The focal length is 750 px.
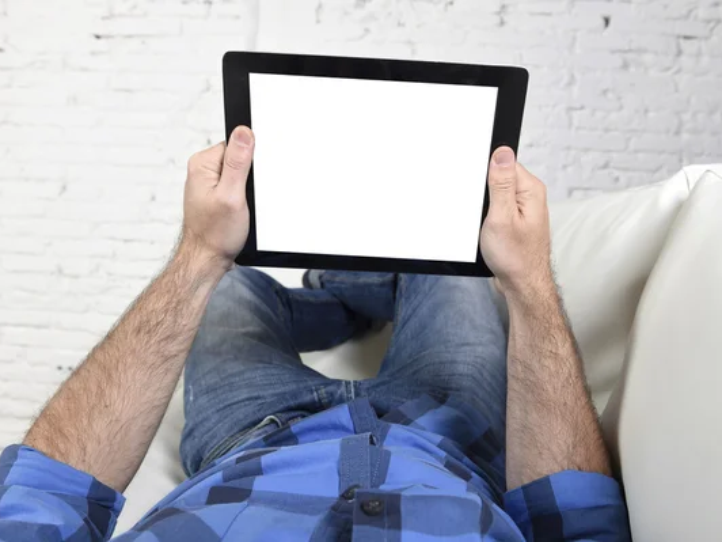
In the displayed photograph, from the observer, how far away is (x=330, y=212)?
844 millimetres

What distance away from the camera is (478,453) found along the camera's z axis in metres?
0.90

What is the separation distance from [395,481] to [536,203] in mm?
337

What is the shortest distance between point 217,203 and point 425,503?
390 millimetres

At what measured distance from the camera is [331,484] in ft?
2.43

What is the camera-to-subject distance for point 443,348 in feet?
3.28

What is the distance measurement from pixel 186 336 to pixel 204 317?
0.18 meters

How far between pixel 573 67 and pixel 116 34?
118cm

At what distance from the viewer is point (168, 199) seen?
1992 mm

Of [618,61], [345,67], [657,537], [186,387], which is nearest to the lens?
[657,537]

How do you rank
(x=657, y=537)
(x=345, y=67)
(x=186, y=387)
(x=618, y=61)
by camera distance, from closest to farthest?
(x=657, y=537) → (x=345, y=67) → (x=186, y=387) → (x=618, y=61)

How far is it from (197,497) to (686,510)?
44 centimetres

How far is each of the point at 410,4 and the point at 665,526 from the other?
1558 mm

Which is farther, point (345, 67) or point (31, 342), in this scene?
point (31, 342)

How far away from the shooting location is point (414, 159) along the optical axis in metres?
0.82

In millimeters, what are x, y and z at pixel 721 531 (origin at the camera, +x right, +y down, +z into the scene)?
(259, 188, 532)

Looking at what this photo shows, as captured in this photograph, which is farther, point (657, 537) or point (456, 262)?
point (456, 262)

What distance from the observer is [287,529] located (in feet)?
2.13

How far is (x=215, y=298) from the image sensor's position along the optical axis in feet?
3.57

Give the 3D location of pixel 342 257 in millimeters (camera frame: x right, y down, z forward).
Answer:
(-21, -16, 863)

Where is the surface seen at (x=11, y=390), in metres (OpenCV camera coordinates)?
(-0.95, 0.32, 2.04)

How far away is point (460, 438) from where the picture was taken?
35.1 inches

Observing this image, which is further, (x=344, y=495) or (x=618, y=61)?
(x=618, y=61)
